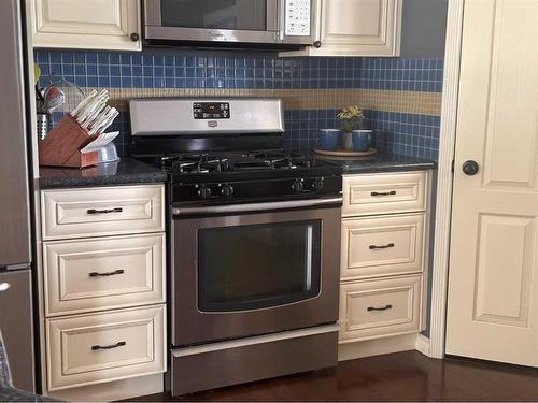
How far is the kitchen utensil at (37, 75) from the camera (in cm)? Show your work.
Edges: (36, 63), (36, 84)
Real size ≈ 8.6 cm
Size in pixels = 84 - 63 = 21 px
Focal length ≈ 740 px
Depth = focal length * real size / size in pixels = 740 * 8.6 / 21 = 303.0 cm
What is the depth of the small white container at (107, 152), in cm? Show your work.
Edges: (98, 157), (119, 157)
Real size ≈ 8.8 cm
Size in pixels = 119 - 98 = 21 px
Depth = focal length * real size / size in pixels = 740 * 8.8 / 21 = 310.1 cm
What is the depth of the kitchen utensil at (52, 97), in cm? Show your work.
Edges: (51, 85), (51, 112)
Real size ≈ 10.9 cm
Size in pixels = 112 - 85 = 27 px
Depth = focal length * real size / size in pixels = 740 * 10.9 / 27 = 298.7 cm
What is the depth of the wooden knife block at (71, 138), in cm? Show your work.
Edges: (38, 153), (97, 153)
Real size ≈ 23.0 cm
Size in pixels = 97 - 38 = 59 px
Depth = focal length * real size / size in pixels = 740 * 23.0 / 59 = 288.5 cm
